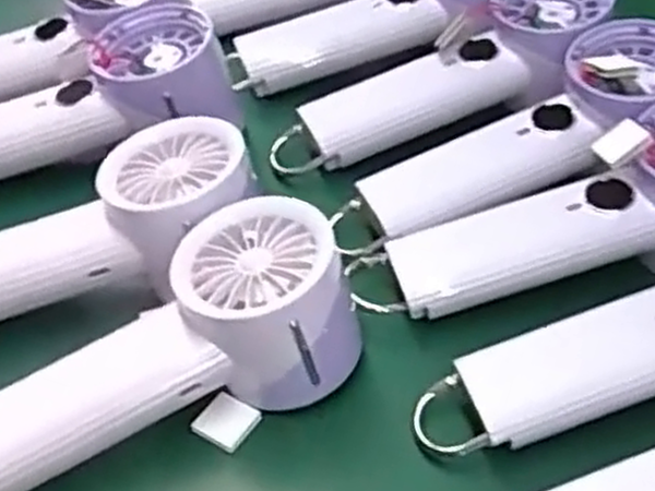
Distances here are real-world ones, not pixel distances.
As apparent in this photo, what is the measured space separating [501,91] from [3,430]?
0.969ft

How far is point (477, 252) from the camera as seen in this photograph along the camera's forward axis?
1.262ft

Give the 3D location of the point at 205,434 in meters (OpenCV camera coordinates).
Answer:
(-0.048, 0.076, 0.349)

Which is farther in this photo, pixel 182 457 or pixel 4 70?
pixel 4 70

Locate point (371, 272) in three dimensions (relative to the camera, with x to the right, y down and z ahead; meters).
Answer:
(0.020, 0.012, 0.393)

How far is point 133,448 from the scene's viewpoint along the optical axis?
35.2 centimetres

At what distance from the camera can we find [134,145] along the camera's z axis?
390 mm

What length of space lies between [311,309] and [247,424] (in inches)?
2.49

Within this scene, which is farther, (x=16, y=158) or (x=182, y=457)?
(x=16, y=158)

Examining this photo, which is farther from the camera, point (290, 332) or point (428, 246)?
point (428, 246)

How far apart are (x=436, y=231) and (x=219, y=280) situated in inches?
4.31

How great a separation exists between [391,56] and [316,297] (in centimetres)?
21.7

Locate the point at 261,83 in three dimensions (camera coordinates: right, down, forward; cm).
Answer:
(-3.7, -9.1, 50.4)

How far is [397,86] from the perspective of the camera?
471 mm

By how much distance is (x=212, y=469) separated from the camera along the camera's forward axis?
34.8cm

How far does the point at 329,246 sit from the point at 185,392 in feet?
0.255

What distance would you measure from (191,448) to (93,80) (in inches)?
7.96

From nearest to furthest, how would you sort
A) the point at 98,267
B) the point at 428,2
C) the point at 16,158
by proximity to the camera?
the point at 98,267 → the point at 16,158 → the point at 428,2

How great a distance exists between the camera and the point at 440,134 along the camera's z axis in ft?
1.473

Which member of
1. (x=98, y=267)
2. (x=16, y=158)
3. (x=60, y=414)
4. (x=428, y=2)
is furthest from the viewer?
(x=428, y=2)

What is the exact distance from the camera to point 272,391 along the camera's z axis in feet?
1.142

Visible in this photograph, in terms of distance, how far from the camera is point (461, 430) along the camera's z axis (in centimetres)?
34.5

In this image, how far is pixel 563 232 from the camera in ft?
1.242
